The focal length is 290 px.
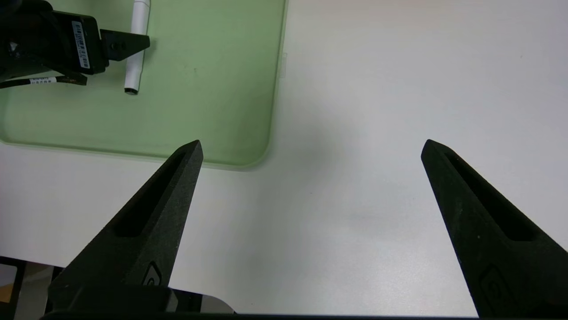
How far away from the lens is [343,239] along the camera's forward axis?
30.0 cm

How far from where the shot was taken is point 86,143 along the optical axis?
14.30 inches

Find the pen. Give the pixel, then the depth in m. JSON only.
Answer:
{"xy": [134, 70], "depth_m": 0.355}

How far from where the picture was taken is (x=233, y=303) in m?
0.310

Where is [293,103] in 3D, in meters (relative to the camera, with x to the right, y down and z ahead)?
(0.009, -0.066, 0.327)

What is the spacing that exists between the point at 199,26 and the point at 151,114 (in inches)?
4.89

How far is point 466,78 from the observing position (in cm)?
30.2

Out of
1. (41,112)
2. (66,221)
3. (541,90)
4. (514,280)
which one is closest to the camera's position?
(514,280)

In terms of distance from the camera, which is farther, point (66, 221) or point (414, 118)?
point (66, 221)

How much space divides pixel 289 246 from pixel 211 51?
24.9cm

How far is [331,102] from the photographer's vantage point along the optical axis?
32.1cm

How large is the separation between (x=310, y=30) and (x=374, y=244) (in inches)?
9.80

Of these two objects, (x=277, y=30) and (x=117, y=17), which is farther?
(x=117, y=17)

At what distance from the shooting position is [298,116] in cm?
32.5

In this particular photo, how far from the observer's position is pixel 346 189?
1.005 feet

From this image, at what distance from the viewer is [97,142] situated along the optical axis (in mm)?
361

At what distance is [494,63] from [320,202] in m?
0.234

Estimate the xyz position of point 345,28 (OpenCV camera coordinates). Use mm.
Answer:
(68, -153, 329)
